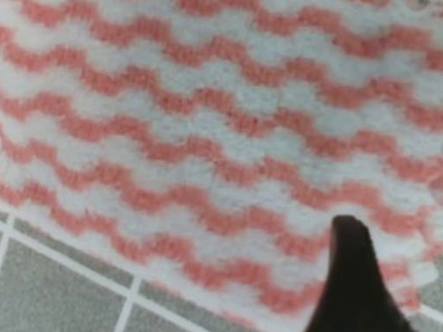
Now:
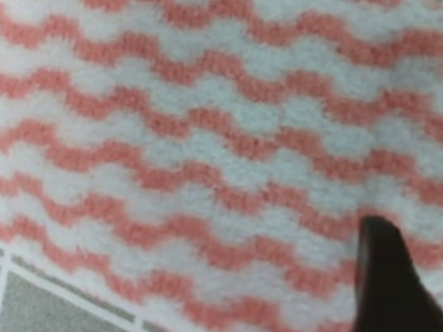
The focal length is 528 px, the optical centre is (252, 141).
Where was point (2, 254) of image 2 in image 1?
[5, 221]
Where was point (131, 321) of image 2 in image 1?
[128, 286]
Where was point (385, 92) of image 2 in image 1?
[372, 80]
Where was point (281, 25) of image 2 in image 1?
[284, 17]
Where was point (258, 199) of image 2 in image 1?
[255, 172]
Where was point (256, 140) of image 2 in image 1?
[255, 119]
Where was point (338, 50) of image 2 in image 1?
[333, 41]
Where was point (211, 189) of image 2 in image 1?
[212, 162]
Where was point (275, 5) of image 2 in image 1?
[280, 0]
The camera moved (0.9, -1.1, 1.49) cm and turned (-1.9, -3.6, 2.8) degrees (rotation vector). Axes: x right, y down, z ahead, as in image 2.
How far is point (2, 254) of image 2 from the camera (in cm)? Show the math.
In image 1: (5, 221)
Lens distortion: small
Corrected for the turn = (5, 221) rotated by (1.9, 3.6, -2.8) degrees = (49, 212)
Disparity in x = 49 - 2 = 47 px
Pixels from centre = 49 - 252 = -203 px
Depth = (focal length · move right - pixels from centre · move ahead) / disparity = (528 · 0.9 - (-203) · 1.49) / 47 = (475.2 - (-302.47)) / 47 = 777.67 / 47 = 16.5 cm
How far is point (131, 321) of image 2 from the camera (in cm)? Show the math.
In image 1: (128, 286)
Lens distortion: small
Corrected for the turn = (128, 286) rotated by (1.9, 3.6, -2.8) degrees = (170, 271)
Disparity in y = 271 - 321 = -50 px
Pixels from centre = 271 - 141 = 130 px
Depth = (focal length · move down - pixels from centre · move ahead) / disparity = (528 · (-1.1) - 130 · 1.49) / (-50) = (-580.8 - 193.7) / (-50) = -774.5 / (-50) = 15.5 cm
